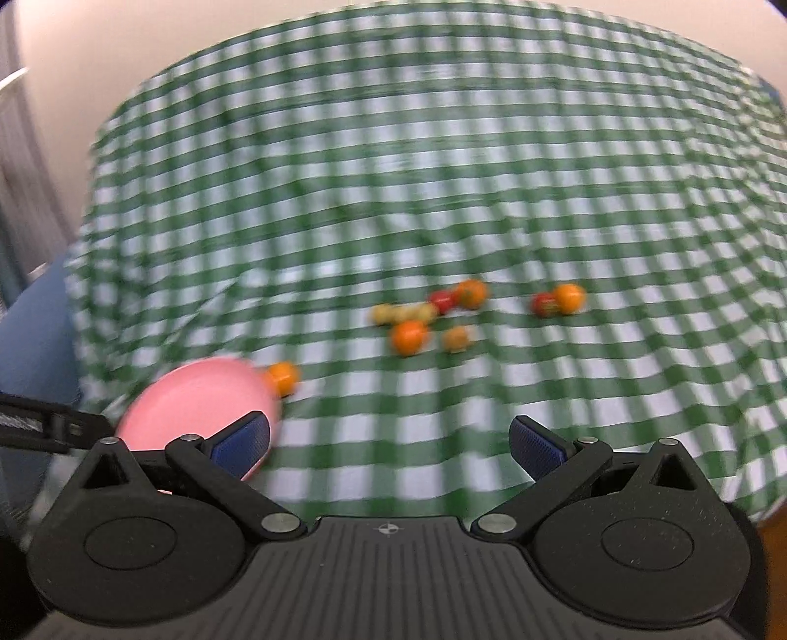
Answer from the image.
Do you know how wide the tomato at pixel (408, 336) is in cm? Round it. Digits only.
4
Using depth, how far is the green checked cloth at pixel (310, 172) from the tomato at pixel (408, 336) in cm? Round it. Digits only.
34
